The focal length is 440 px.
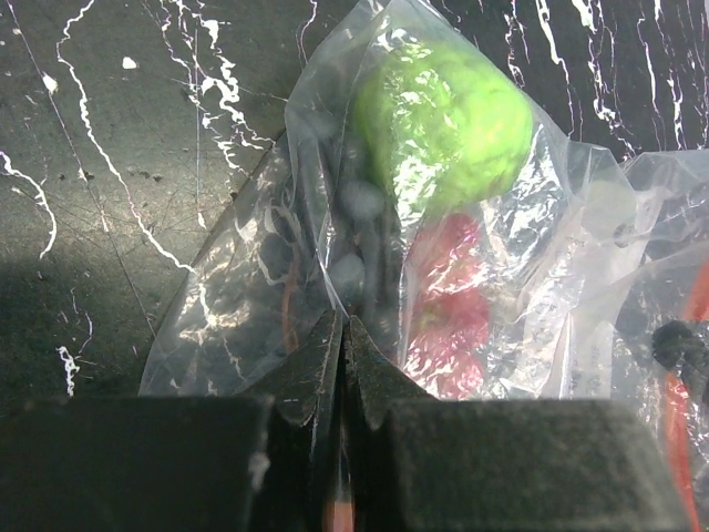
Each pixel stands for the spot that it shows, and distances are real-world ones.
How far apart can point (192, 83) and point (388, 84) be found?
7.6 cm

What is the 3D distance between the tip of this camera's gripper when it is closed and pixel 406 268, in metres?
0.03

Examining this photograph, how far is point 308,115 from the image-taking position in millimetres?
172

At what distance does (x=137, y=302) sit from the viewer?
15.6 cm

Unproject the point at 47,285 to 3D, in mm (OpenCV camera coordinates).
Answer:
(-99, 5, 141)

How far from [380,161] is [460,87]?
0.130ft

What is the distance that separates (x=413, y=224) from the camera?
15.4 cm

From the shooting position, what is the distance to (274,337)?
17.8cm

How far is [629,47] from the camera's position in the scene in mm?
353

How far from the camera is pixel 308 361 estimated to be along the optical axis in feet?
0.33

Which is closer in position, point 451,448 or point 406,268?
point 451,448

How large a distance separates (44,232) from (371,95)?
0.12 m

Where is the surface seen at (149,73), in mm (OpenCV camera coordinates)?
(-73, -72, 158)

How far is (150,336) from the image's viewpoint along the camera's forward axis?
0.519 feet

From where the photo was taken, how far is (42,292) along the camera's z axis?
14.1 cm

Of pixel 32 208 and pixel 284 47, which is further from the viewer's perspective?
pixel 284 47

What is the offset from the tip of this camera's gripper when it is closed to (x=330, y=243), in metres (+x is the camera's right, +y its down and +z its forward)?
(-0.004, -0.028, 0.009)

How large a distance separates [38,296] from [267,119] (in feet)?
0.35

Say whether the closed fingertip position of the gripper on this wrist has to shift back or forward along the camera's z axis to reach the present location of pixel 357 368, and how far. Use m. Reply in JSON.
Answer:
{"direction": "back", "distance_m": 0.054}

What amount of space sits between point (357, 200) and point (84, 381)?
0.370ft

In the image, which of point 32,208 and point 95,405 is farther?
point 32,208

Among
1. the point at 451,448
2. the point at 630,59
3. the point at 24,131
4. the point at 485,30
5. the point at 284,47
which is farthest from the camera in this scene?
the point at 630,59

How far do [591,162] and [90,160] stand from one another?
1.044 feet

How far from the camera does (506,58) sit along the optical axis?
0.880 feet

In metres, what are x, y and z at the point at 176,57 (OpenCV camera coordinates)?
(-0.065, -0.081, 0.164)

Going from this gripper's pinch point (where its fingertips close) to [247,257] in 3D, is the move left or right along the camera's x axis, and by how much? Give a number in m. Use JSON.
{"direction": "left", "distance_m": 0.039}

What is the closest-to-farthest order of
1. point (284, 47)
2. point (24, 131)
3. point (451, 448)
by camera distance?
point (451, 448)
point (24, 131)
point (284, 47)
